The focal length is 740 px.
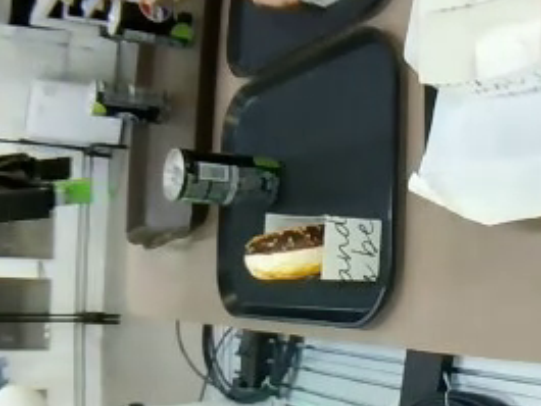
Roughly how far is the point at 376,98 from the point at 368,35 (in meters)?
0.061

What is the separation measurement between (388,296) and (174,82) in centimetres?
61.4

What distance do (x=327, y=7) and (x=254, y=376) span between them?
1.824ft

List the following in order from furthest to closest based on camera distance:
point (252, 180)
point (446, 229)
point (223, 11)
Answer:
1. point (223, 11)
2. point (252, 180)
3. point (446, 229)

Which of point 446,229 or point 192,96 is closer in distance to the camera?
point 446,229

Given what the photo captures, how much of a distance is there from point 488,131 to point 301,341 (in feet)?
1.901

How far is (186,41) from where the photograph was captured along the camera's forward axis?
40.84 inches

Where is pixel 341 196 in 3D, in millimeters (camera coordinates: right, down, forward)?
(65, -6, 676)

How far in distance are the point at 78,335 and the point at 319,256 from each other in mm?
4039

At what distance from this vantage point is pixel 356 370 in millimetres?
889

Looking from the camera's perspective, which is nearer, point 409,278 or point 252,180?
point 409,278

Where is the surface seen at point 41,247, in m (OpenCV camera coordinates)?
(-1.375, 0.245, 4.289)

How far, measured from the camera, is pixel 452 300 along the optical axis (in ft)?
1.746

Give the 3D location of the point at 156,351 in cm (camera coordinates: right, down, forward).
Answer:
(-61.7, 77.1, 382.7)

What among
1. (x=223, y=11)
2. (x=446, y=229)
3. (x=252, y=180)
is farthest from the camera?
(x=223, y=11)

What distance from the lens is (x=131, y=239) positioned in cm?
117.0

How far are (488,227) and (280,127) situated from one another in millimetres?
334

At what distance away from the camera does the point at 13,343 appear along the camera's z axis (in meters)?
4.184

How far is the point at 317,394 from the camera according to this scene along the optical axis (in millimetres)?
960

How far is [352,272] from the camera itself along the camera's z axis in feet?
1.972

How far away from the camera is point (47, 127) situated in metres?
4.190

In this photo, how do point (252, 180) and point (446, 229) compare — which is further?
point (252, 180)

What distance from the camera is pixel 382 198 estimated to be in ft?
2.035
